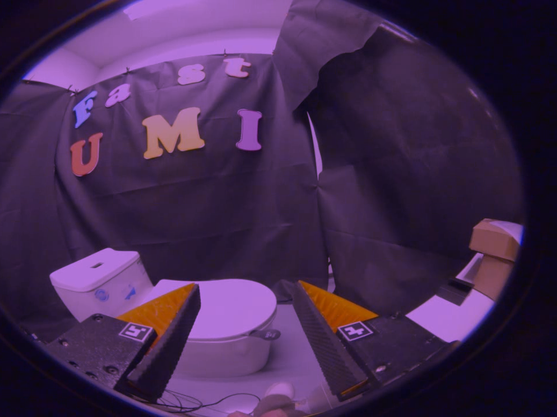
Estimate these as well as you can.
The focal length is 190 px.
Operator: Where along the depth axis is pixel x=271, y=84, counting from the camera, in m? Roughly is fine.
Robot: approx. 1.01 m
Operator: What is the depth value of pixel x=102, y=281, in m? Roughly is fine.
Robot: approx. 0.30 m
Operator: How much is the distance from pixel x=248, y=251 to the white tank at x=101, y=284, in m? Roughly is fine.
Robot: approx. 0.90 m
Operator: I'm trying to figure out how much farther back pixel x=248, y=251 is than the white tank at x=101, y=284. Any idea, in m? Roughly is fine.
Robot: approx. 0.85 m
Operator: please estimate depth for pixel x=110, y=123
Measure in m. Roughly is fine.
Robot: approx. 0.76 m
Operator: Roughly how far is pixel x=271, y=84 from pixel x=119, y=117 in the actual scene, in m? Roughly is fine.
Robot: approx. 1.11 m
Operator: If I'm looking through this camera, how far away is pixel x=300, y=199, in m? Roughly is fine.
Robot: approx. 1.07 m
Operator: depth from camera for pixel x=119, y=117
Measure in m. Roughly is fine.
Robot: approx. 0.78 m
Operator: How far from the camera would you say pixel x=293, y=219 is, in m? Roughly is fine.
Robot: approx. 1.11 m
